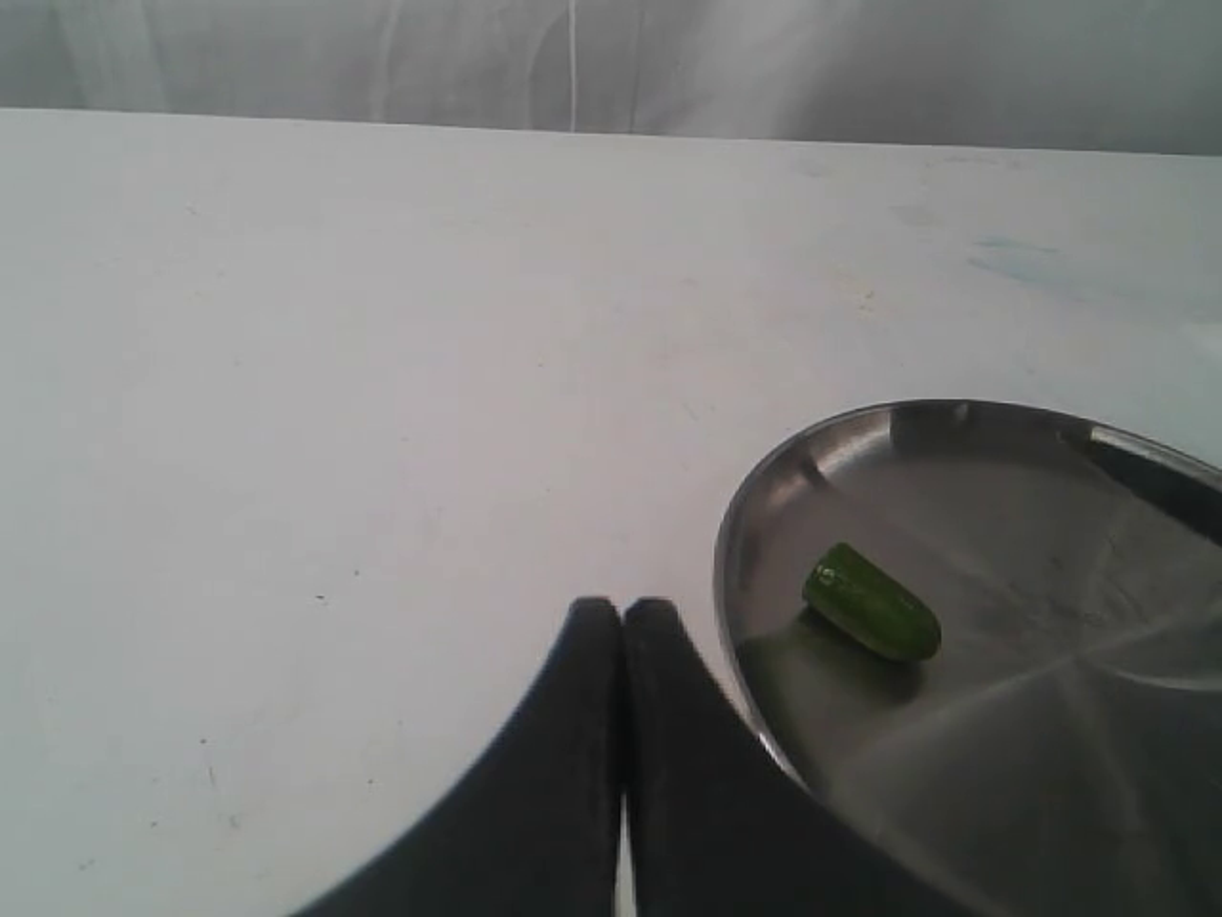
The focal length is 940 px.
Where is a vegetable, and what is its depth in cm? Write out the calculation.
Pixel: (871, 602)
Edges: (854, 638), (895, 580)
Size in the image = √((895 - 854)² + (638 - 580)²) = 71 px
Real size ≈ 2.4 cm
Depth = focal length × real size / size in the image = 940 × 2.4 / 71 = 31.8 cm
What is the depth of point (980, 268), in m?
0.584
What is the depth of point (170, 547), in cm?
33.4
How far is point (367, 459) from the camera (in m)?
0.383
